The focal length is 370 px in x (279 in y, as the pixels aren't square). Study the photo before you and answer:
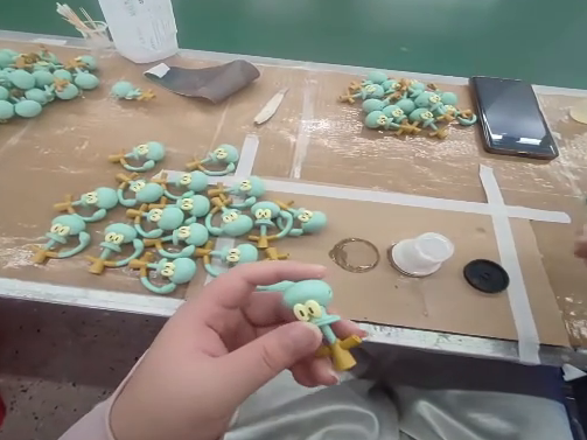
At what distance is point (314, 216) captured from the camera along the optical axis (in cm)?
32.2

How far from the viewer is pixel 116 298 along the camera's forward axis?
11.63 inches

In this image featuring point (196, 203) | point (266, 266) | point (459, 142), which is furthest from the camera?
point (459, 142)

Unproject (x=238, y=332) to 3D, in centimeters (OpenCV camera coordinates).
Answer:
(-3.0, 7.8, 21.0)

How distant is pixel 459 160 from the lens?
0.404 meters

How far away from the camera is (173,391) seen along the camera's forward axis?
0.562 feet

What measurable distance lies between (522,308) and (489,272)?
0.040 m

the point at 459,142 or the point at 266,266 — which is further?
the point at 459,142

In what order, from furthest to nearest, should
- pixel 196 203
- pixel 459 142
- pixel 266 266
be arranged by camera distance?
pixel 459 142, pixel 196 203, pixel 266 266

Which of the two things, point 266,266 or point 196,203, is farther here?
point 196,203

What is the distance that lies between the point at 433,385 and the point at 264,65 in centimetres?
54.5

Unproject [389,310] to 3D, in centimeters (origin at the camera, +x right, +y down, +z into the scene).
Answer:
(7.4, 9.1, 30.7)

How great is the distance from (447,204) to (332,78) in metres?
0.262

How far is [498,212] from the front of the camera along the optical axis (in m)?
0.364

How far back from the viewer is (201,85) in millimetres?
414

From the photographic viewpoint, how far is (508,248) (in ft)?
1.137

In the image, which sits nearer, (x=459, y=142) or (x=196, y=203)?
(x=196, y=203)

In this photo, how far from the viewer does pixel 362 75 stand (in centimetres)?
44.9

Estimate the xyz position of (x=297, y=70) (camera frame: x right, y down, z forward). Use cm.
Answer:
(0.5, -26.4, 46.2)

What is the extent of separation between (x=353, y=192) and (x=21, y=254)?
0.296m

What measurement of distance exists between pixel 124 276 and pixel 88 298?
33 millimetres

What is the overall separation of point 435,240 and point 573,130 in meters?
0.332

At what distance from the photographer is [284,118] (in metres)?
0.408
